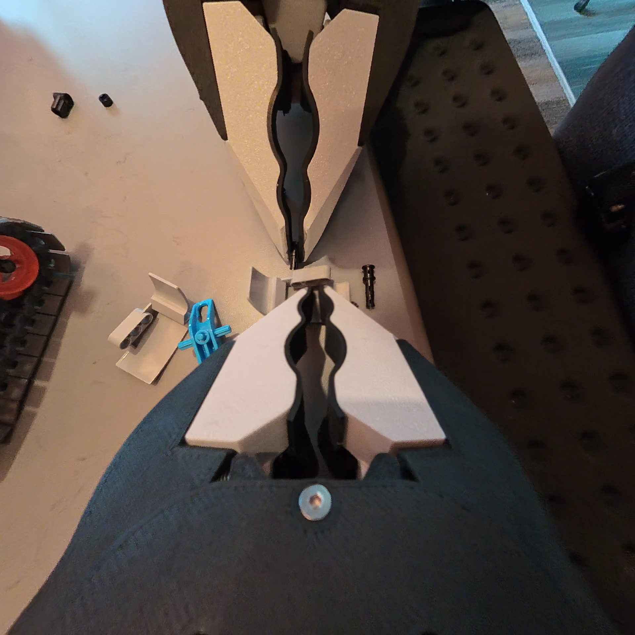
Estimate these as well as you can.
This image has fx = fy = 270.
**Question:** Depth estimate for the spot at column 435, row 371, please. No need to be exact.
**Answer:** About 8 centimetres.

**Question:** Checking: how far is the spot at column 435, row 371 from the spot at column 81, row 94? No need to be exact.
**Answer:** About 30 centimetres.

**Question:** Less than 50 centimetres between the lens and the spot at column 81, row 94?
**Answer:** Yes.

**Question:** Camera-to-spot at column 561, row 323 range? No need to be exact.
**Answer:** About 13 centimetres.

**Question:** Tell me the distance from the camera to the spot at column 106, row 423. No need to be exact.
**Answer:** About 14 centimetres.

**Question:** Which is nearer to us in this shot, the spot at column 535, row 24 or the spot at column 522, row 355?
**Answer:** The spot at column 522, row 355.

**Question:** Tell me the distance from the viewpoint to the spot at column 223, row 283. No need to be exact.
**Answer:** About 16 centimetres.

